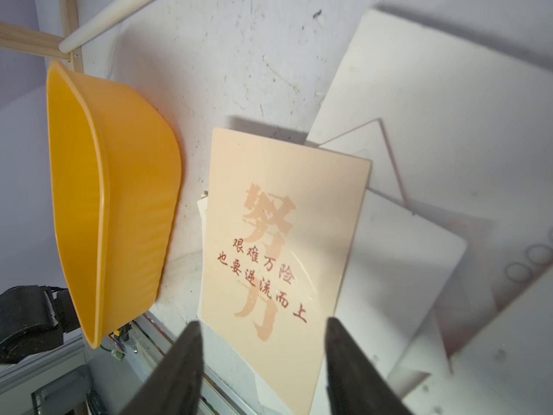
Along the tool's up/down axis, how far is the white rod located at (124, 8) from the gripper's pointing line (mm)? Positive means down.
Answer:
-124
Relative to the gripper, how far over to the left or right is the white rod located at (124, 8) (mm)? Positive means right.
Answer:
-120
